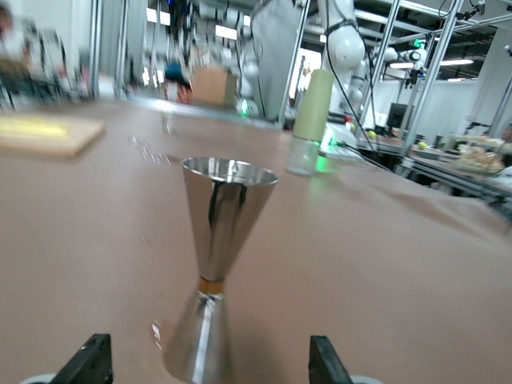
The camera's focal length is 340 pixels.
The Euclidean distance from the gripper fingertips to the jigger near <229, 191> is 7.3 centimeters.
